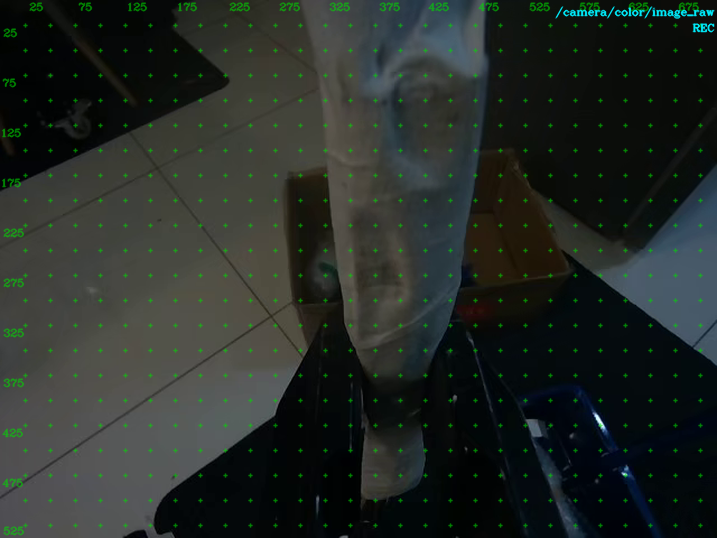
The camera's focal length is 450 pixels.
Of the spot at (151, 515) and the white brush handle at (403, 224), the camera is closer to the white brush handle at (403, 224).
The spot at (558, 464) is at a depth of 649 mm.
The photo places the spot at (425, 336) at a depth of 71 mm.
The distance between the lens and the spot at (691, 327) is 774 mm.
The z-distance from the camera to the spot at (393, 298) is 65 mm.
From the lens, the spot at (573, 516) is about 600 mm away.
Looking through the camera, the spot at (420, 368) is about 75 mm away.
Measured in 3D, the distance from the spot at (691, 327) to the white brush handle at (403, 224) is 925 mm.
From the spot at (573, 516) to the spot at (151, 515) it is 609 mm.
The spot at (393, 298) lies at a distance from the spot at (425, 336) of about 10 mm.
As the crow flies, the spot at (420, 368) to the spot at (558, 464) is 692 mm.
